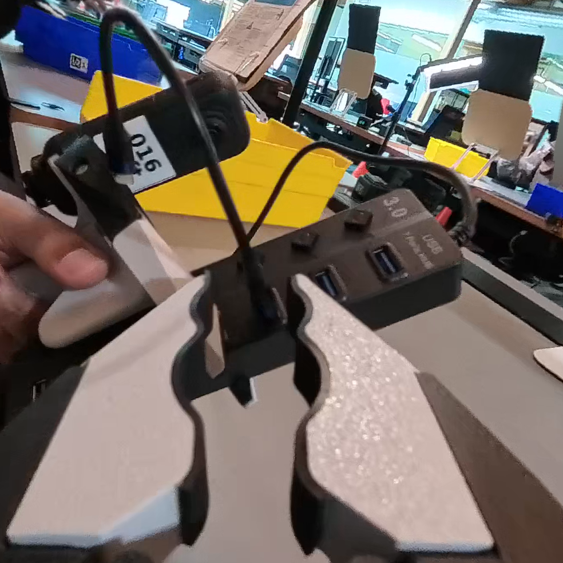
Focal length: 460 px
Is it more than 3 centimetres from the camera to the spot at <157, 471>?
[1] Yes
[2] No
1
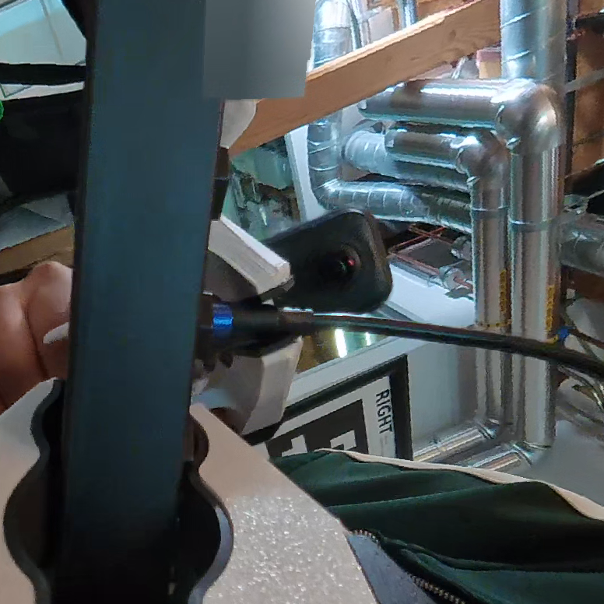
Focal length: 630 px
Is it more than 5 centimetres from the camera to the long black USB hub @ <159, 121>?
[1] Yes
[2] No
1
